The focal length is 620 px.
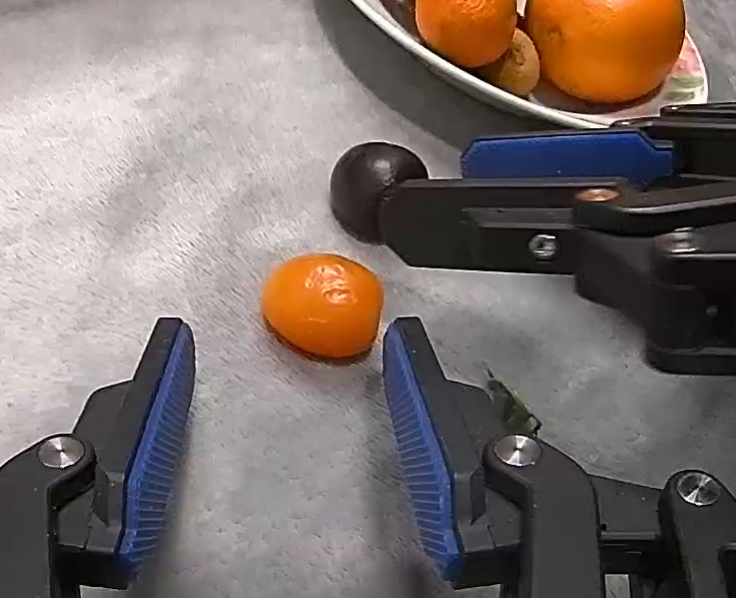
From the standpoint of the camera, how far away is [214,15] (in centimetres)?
20.6

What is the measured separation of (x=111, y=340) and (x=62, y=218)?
3.8 centimetres

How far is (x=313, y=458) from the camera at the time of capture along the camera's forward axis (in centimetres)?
13.6

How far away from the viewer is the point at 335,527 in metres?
0.129

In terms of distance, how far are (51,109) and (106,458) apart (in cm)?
13.0

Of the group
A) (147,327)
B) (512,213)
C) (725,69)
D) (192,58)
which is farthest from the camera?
(725,69)

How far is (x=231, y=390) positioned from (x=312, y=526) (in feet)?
0.120

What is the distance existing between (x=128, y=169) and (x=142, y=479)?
0.356 ft

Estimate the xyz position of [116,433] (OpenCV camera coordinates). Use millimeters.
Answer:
(-36, 21, 85)

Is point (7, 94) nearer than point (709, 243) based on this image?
No

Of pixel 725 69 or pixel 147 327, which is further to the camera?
pixel 725 69

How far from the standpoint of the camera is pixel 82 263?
14.3 centimetres

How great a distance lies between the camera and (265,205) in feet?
0.554

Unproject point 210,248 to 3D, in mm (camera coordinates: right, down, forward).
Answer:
(-41, -13, 156)

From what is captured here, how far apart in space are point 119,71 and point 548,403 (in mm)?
166

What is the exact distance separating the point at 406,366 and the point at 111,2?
181 mm

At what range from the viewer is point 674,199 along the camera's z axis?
3.67 inches

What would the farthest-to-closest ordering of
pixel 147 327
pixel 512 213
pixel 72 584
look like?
1. pixel 147 327
2. pixel 512 213
3. pixel 72 584

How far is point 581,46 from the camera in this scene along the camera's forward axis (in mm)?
197

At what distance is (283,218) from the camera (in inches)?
6.63

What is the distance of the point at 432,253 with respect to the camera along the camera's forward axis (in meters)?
0.132

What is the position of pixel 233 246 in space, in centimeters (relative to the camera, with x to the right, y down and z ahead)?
(-3.5, -1.3, 15.9)

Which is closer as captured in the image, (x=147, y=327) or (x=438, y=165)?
(x=147, y=327)
